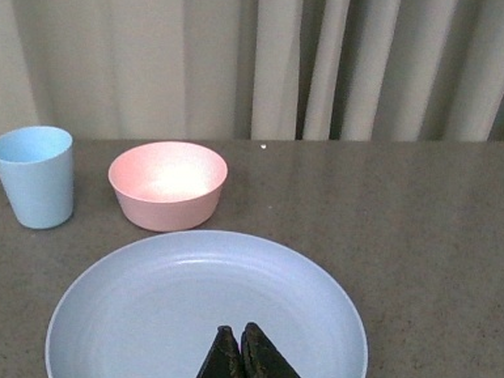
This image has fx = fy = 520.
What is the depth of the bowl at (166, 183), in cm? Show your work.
Actual size ~ 11.1 cm
Opposite edges: (113, 187), (221, 187)
Size in pixels = 221 - 113 = 108 px
Distance from the camera = focal length * actual size / size in pixels = 520 * 11.1 / 108 = 53.4 cm
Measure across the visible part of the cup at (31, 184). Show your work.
Actual size ~ 10.4 cm
Opposite edges: (31, 127), (31, 228)
Size in pixels = 228 - 127 = 101 px
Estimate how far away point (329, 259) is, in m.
0.483
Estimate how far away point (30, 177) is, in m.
0.477
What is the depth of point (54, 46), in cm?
64.6
